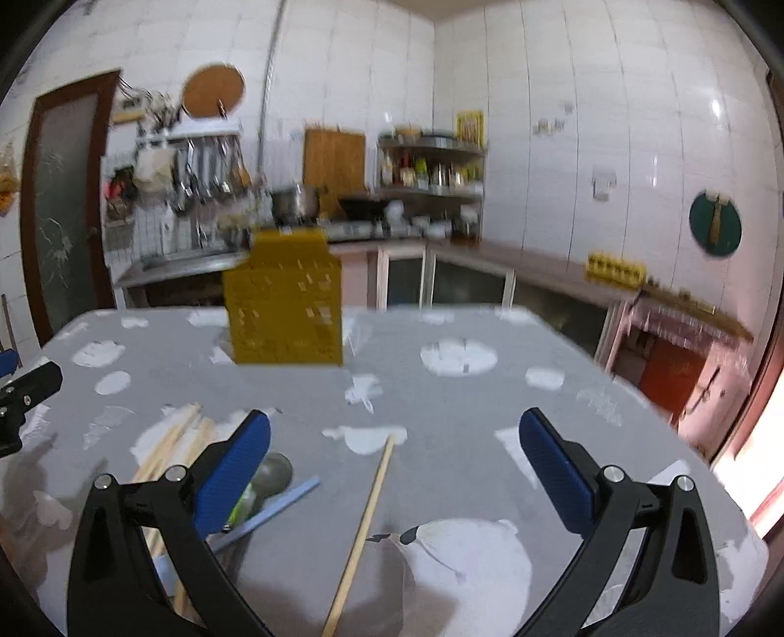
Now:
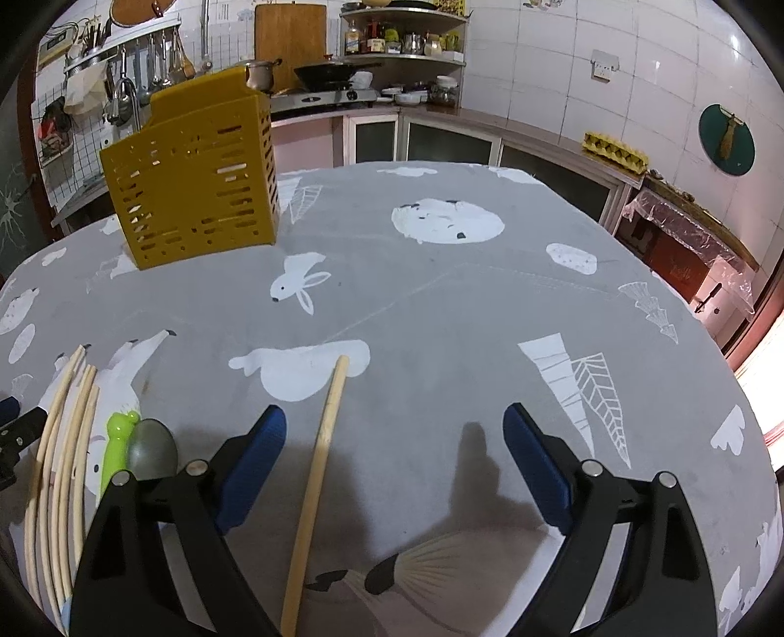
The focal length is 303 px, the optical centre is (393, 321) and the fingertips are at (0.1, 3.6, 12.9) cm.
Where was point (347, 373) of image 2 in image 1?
[394, 442]
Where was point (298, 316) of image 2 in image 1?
[363, 411]
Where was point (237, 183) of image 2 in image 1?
[322, 320]
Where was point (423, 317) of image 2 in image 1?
[438, 416]
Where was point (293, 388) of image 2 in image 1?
[363, 447]
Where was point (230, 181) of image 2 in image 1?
[317, 320]
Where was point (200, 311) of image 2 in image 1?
[297, 401]
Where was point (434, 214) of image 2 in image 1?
[449, 355]
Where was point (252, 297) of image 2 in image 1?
[332, 398]
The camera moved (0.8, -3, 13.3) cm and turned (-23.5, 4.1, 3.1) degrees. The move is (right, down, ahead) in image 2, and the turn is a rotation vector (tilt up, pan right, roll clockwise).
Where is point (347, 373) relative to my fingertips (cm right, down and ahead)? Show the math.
Match in image 1: (394, 442)
Lens distortion: too large to triangulate
Depth by eye ~ 15.3 cm
Right of the camera = (x - centre x) * depth / focal length = (347 - 393) * 15.3 / 303 = -2.3 cm
Down from the camera = (y - centre y) * depth / focal length = (373 - 321) * 15.3 / 303 = 2.6 cm
From the fingertips = (right, down, depth) - fingertips = (-2.3, 2.6, 15.3) - (0.1, 3.6, 12.9) = (-2.4, -1.0, 2.4) cm
Between the fingers? no
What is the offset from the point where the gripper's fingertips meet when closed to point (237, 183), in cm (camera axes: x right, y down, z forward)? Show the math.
Match in image 1: (322, 320)
Lens distortion: too large to triangulate
Depth by eye ~ 19.9 cm
Right of the camera ~ -12.3 cm
Down from the camera ~ -11.0 cm
From the fingertips = (right, down, depth) - fingertips = (-12.3, -11.0, 19.9) - (0.1, 3.6, 12.9) = (-12.4, -14.6, 7.0) cm
Between the fingers? no
